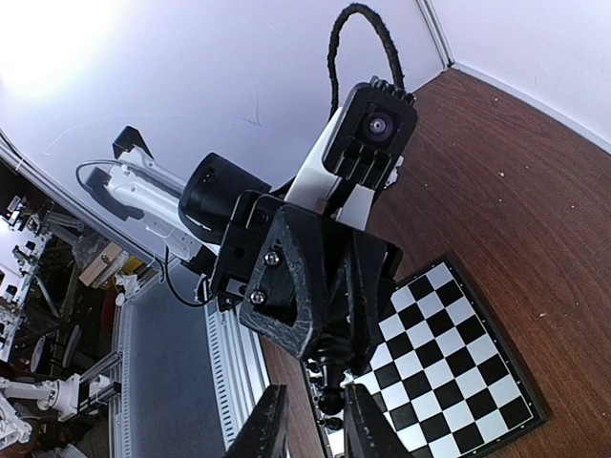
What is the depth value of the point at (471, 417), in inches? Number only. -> 12.1
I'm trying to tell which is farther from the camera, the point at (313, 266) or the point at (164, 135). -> point at (164, 135)
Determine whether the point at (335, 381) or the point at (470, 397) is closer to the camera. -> point at (335, 381)
